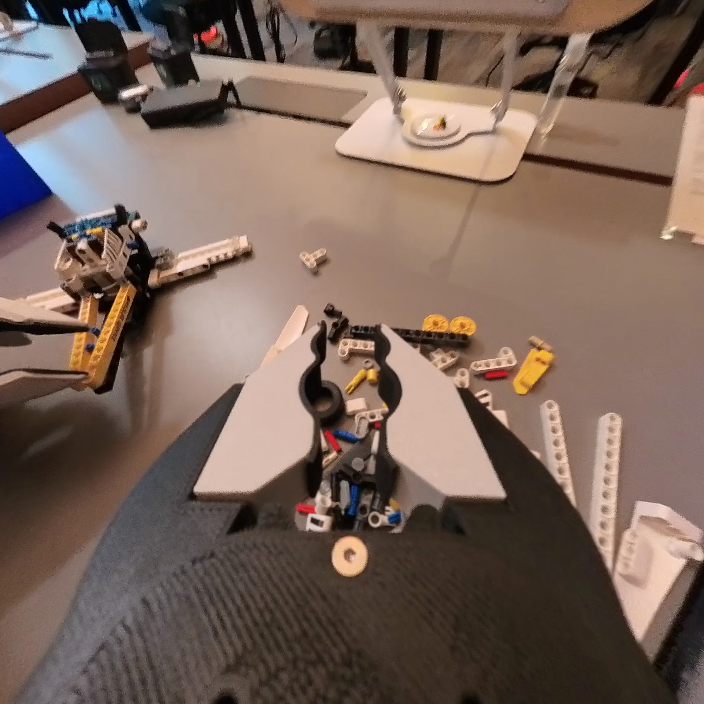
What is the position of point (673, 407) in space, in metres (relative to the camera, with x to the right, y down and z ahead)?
(0.208, 0.036, 0.191)

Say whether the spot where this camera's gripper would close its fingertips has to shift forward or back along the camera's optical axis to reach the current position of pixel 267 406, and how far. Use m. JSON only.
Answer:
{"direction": "back", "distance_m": 0.067}

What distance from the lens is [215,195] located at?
361mm

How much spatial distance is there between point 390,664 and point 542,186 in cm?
40.5

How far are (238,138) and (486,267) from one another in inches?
15.94

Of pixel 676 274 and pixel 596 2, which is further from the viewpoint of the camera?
pixel 676 274

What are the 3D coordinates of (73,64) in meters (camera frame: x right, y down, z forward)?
(-0.552, -0.571, 0.586)

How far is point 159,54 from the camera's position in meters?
0.50

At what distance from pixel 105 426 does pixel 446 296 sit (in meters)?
0.28

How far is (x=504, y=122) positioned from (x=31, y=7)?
457.0 cm

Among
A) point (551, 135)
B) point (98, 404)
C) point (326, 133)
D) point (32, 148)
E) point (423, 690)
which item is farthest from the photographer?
point (32, 148)

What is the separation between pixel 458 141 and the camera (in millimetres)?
365

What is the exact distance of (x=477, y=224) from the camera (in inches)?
11.63

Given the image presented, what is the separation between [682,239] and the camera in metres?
0.26

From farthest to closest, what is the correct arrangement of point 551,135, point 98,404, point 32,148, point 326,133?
point 32,148, point 326,133, point 551,135, point 98,404

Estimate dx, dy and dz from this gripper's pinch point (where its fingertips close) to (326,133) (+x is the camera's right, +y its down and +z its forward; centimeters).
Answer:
(-3.6, -29.3, 26.3)

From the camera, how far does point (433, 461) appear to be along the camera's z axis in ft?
0.23

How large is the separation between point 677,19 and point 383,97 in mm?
3769

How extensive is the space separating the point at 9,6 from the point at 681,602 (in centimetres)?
514.8

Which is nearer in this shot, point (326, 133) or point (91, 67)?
point (326, 133)

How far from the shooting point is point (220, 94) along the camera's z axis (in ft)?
1.47

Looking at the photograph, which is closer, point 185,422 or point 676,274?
point 185,422

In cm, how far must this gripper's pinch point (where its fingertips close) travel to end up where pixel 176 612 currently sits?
12.4

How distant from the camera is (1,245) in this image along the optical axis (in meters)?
0.34

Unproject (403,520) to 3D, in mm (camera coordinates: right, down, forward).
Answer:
(29, 94, 165)

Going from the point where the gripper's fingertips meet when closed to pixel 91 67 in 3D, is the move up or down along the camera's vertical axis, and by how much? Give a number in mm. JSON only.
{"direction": "up", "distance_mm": 462}

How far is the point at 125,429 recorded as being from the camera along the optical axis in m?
0.21
